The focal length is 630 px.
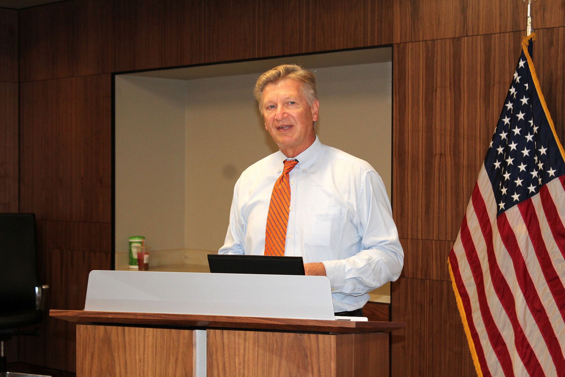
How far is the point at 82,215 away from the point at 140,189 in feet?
1.58

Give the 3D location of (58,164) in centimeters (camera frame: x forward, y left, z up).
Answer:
(494, 176, 19)

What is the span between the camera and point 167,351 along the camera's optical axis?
1.52 meters

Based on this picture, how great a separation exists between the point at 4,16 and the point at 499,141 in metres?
4.07

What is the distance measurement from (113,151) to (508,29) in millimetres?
2882

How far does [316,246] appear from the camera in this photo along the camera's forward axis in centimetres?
220

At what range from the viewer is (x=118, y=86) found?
15.4 feet

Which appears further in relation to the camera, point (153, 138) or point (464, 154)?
point (153, 138)

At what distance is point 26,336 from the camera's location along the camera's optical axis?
515cm

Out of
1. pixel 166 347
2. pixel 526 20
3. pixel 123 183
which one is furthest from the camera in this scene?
pixel 123 183

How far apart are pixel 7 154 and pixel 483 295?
396 centimetres

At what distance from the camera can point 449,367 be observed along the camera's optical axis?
11.1 feet

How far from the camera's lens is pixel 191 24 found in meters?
4.30

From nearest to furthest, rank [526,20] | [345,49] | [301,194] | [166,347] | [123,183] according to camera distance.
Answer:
1. [166,347]
2. [301,194]
3. [526,20]
4. [345,49]
5. [123,183]

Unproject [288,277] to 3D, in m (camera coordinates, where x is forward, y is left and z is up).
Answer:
(1.41, -0.01, -0.20)

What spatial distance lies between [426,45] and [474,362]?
1.67 m

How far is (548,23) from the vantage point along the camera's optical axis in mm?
3059

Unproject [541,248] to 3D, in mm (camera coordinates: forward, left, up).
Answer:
(2822, -1169, -271)

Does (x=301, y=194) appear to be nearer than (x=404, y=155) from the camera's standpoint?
Yes

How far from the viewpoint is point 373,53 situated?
12.5 ft

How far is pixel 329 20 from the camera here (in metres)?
3.73

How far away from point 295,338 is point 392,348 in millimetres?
2295

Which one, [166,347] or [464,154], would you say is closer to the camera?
[166,347]
